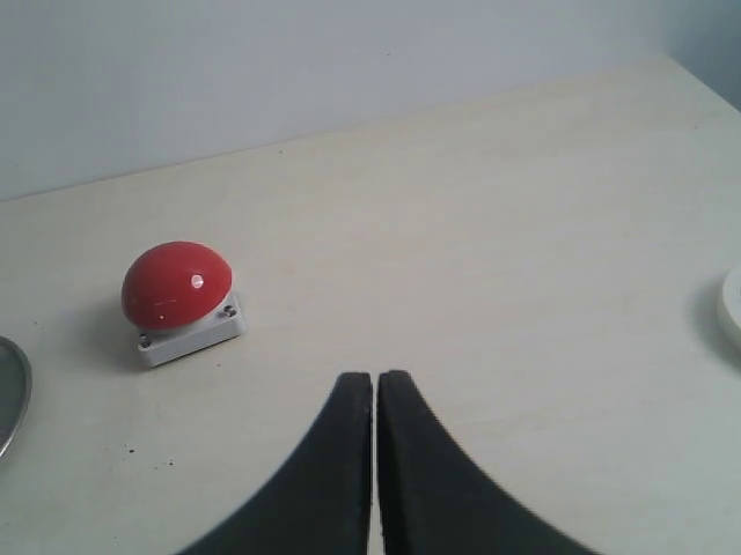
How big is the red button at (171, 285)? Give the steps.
Physical size ≈ 8.2 cm
Edge pixels: (123, 285), (230, 285)
Apparent size = 230 - 123 = 107 px
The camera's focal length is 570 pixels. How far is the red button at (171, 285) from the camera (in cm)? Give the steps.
Depth = focal length * physical size / apparent size = 570 * 8.2 / 107 = 43.7 cm
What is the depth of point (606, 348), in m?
0.413
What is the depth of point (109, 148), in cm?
68.4
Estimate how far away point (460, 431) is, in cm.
38.4
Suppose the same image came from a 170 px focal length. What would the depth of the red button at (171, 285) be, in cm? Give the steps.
Depth = focal length * physical size / apparent size = 170 * 8.2 / 107 = 13.0 cm
